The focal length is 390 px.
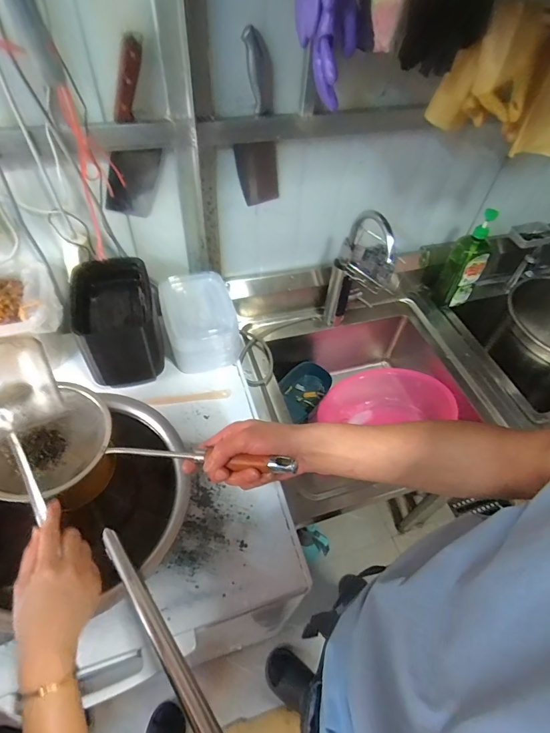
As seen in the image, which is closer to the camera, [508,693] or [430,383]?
[508,693]

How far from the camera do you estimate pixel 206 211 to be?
0.817 m

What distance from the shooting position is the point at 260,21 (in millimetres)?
617

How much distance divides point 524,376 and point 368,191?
24.65 inches

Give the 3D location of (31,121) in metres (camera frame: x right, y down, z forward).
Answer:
(-0.372, -0.374, 0.602)

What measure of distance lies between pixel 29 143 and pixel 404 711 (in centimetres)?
83.9

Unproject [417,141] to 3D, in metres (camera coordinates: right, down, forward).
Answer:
(0.289, -0.457, 0.801)

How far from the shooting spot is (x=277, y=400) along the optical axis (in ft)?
3.015

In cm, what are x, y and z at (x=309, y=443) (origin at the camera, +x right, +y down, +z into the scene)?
(3.9, 8.8, 45.1)

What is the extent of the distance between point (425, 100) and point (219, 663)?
4.991 ft

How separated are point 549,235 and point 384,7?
2.567 feet

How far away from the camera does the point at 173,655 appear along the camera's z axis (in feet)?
1.381

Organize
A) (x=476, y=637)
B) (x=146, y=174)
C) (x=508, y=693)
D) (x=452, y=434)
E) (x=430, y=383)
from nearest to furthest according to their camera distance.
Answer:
1. (x=508, y=693)
2. (x=476, y=637)
3. (x=452, y=434)
4. (x=146, y=174)
5. (x=430, y=383)

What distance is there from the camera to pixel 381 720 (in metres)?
0.300

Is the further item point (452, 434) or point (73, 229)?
point (73, 229)

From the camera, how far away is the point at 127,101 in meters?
0.628

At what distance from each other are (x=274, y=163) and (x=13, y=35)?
1.433 ft

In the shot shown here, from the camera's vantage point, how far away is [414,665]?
0.321 metres

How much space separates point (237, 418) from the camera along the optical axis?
0.796m

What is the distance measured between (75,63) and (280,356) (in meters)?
0.905

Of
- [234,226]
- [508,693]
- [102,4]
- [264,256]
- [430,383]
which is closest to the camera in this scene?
[508,693]

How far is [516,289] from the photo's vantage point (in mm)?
1128

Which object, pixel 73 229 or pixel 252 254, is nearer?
pixel 73 229
